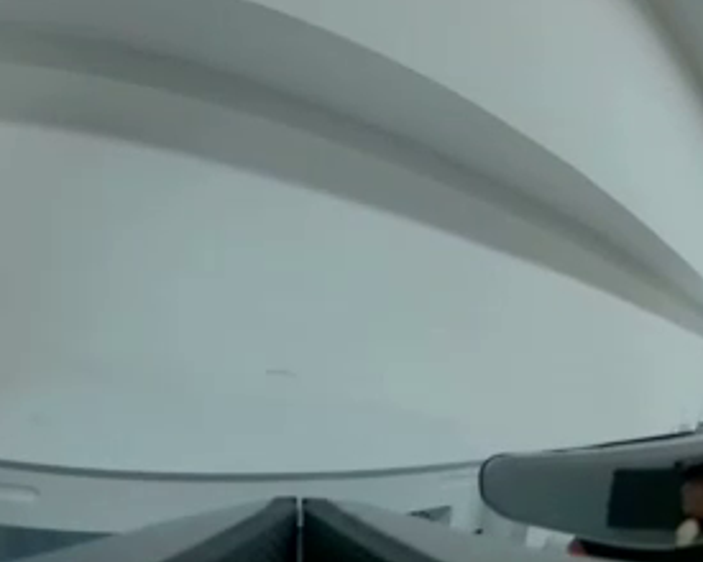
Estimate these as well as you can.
The spot at pixel (619, 14) has a depth from the camera of 106.8 cm.
The distance from the camera to the spot at pixel (185, 274) comes out to 47.8 cm.
The camera's distance to the spot at pixel (466, 282) is greater than its distance to the spot at pixel (471, 44) by 15.5 cm.
When the spot at pixel (290, 241) and the spot at pixel (481, 300) are compared by camera distance, the farther is the spot at pixel (481, 300).
